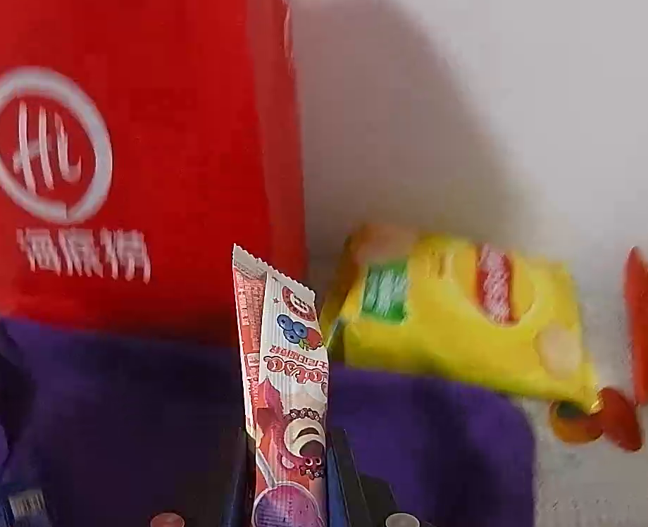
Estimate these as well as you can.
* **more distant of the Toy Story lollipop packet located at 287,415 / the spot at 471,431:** the spot at 471,431
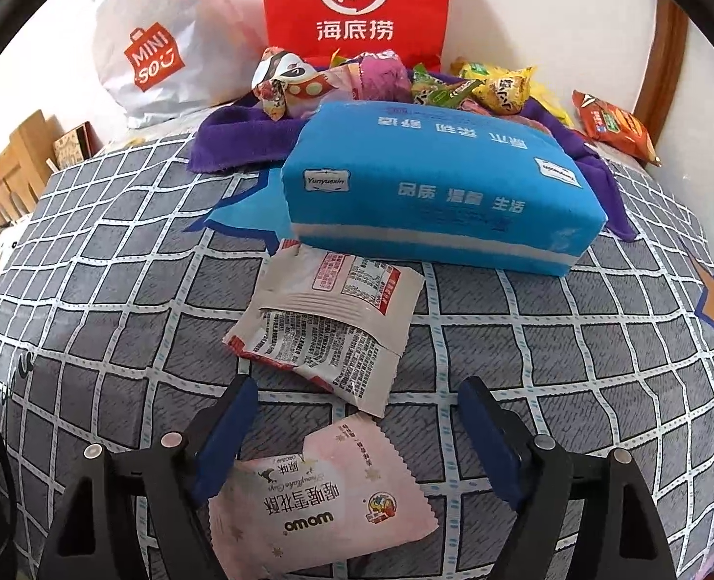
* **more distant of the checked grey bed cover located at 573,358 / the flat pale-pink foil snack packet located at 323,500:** the checked grey bed cover
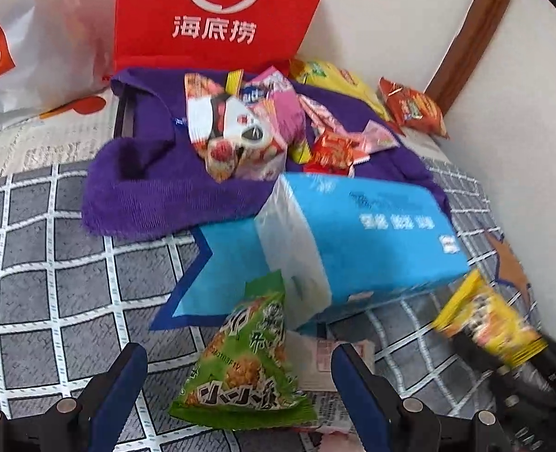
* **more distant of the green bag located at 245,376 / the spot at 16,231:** the spot at 16,231
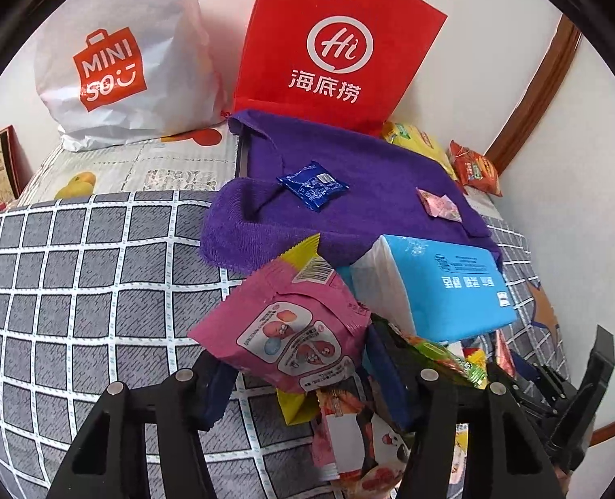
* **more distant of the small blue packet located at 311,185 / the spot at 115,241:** the small blue packet located at 311,185
